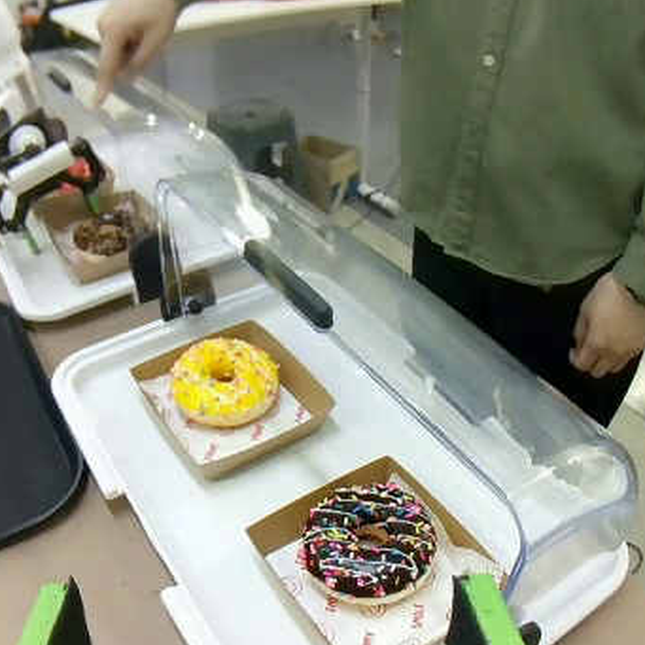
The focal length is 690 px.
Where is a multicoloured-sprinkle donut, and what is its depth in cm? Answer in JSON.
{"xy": [371, 534], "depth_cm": 45.4}
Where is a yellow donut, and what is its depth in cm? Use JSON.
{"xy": [224, 381], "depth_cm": 59.5}
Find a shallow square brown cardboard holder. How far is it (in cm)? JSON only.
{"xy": [303, 386], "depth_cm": 59.2}
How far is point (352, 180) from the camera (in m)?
2.48
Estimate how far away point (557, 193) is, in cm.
61.1
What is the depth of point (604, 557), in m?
0.45
